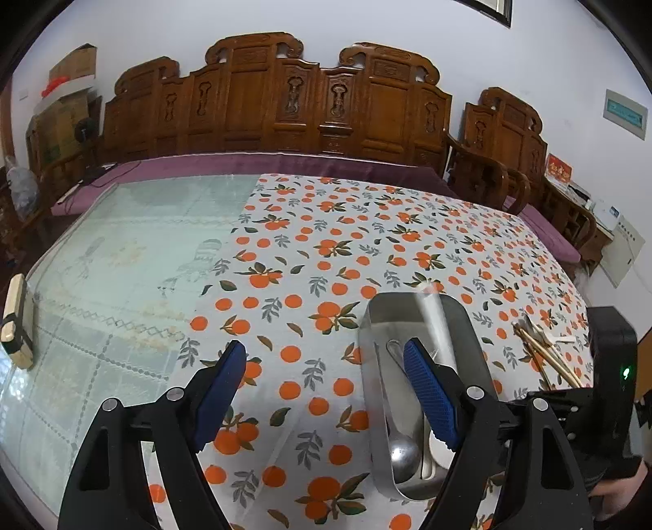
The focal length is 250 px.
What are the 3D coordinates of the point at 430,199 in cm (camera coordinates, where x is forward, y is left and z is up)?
(60.4, -27.8, 20.6)

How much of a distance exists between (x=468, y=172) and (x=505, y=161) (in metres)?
0.575

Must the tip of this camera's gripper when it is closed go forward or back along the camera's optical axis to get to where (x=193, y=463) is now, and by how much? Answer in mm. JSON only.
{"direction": "back", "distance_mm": 87}

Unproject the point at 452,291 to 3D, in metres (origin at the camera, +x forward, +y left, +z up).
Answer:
(0.356, -0.199, -0.022)

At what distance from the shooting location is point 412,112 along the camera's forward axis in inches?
40.17

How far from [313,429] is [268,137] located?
1.246 metres

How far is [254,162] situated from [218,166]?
0.525 ft

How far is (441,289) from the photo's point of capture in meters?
0.356

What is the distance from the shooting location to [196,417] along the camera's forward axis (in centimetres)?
6.3

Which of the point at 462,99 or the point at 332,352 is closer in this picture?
the point at 332,352

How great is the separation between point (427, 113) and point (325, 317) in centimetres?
126.3

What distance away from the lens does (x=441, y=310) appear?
0.283 meters

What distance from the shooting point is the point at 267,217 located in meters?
0.449

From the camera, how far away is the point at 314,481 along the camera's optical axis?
16.5 cm

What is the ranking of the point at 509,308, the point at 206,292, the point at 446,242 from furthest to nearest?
the point at 446,242, the point at 509,308, the point at 206,292

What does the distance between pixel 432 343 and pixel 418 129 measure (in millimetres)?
1198

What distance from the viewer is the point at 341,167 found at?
3.262ft

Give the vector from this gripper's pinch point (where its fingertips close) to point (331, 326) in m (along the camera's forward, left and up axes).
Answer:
(0.161, -0.007, -0.023)

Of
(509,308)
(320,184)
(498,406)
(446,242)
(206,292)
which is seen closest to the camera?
(498,406)

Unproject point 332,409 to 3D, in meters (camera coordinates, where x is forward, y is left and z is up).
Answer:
(0.219, -0.007, -0.128)

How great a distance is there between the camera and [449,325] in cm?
28.1

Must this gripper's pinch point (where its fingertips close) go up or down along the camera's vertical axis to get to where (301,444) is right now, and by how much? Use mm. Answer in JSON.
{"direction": "down", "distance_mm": 117}

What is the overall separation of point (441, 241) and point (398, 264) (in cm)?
14.1

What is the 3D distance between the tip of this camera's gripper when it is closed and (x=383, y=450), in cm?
11.5

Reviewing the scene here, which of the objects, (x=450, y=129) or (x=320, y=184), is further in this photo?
(x=450, y=129)

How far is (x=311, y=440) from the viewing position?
195 mm

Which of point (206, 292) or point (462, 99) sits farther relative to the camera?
point (462, 99)
